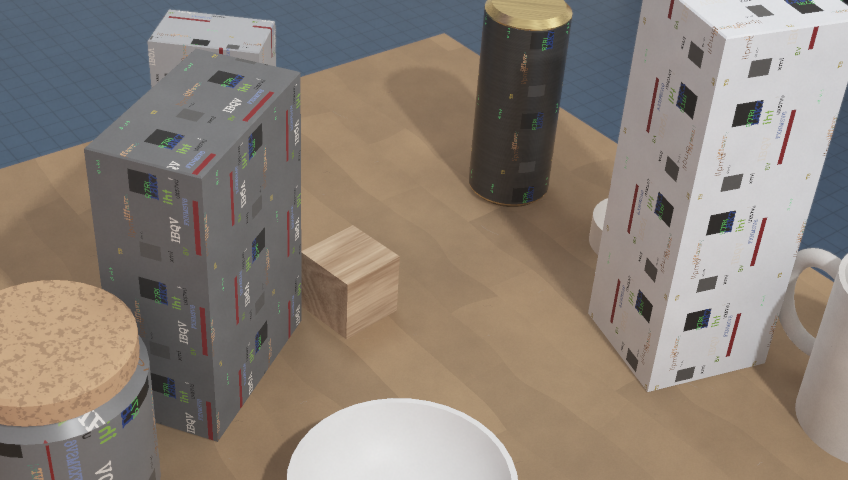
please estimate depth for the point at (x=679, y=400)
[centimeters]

About 66.6 centimeters.

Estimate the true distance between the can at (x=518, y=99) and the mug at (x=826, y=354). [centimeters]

About 24.2 centimeters.

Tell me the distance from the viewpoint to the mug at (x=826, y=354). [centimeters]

About 62.3 centimeters.

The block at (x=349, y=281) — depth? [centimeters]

About 67.0 centimeters.

